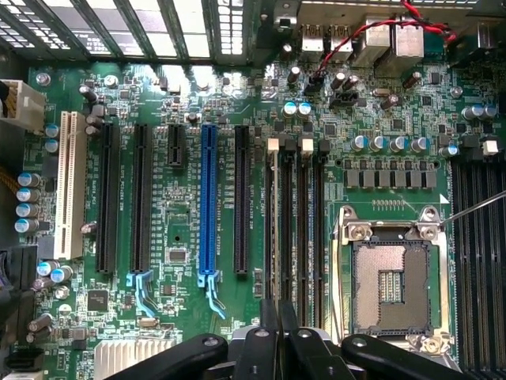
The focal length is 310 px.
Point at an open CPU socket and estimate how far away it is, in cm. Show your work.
Location: (391, 285)
Opposite edges: (331, 280), (447, 280)
Size in the image = 447 − 331 = 116 px
True size ≈ 7.7 cm
Distance = focal length × true size ÷ size in the image = 310 × 7.7 ÷ 116 = 20.6 cm
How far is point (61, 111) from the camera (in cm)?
19.5
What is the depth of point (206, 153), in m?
0.19
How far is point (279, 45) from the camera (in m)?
0.20
